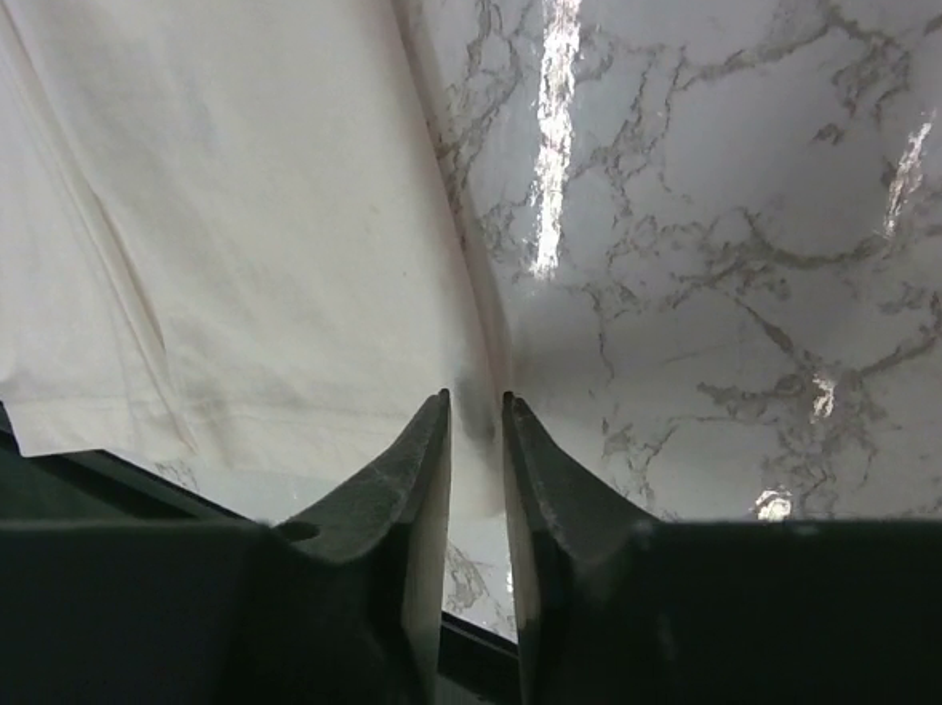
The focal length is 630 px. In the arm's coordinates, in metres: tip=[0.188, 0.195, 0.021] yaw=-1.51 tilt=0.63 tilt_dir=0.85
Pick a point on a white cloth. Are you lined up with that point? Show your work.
White cloth: pixel (221, 277)
Going straight down, the gripper lands at: (494, 389)
Offset right in the image: about -0.090 m
Offset up in the image: about 0.016 m
Image right, in the arm's axes = (cos(yaw), sin(yaw)) = (cos(-1.51), sin(-1.51)) = (0.061, -0.998)
Image up, in the arm's axes = (-sin(yaw), cos(yaw)) = (0.998, 0.061)
Move = offset right * image right + offset up * image up = -0.090 * (0.061, -0.998) + 0.016 * (0.998, 0.061) = (0.010, 0.091) m
New position = tip + move = (0.188, 0.195) + (0.010, 0.091) = (0.198, 0.286) m
Length of the move = sqrt(0.010^2 + 0.091^2) = 0.092 m
Lined up (within 0.02 m)? 0.092 >= 0.02, so no
